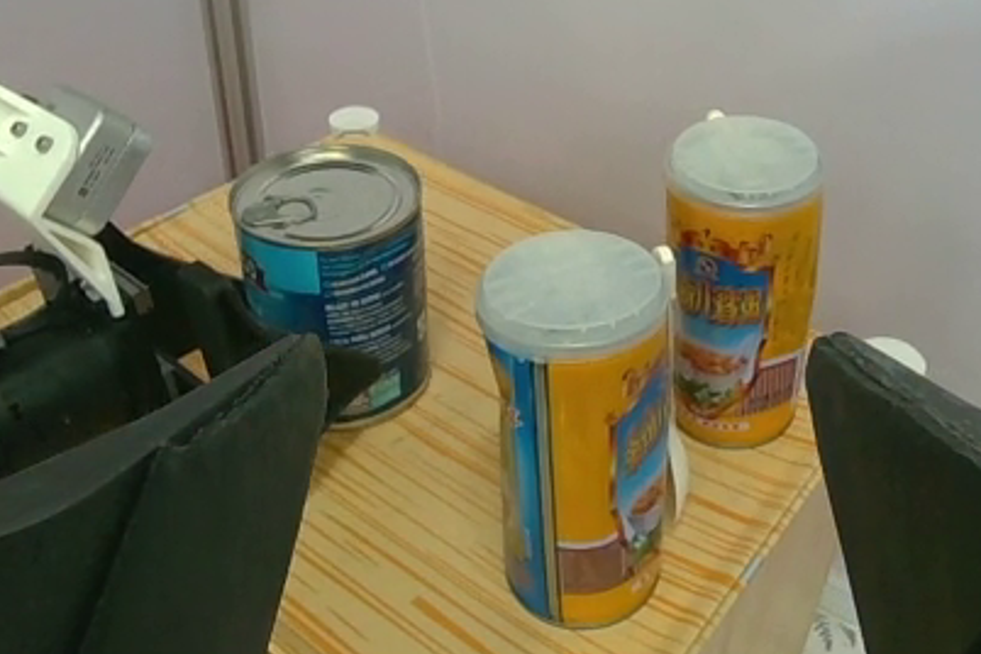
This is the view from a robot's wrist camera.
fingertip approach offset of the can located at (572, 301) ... 4.1 inches.
